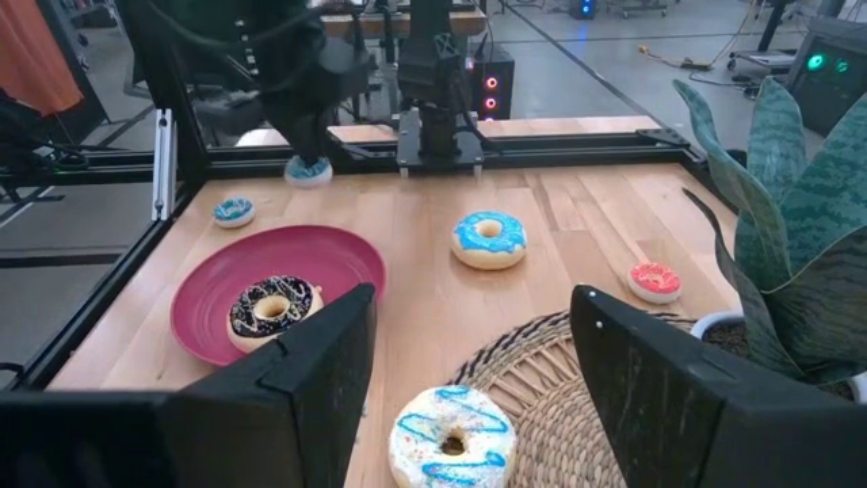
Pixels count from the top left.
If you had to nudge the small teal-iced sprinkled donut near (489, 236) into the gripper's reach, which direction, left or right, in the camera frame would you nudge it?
Left.
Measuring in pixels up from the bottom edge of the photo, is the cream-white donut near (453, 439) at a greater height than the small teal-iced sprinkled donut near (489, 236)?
No.
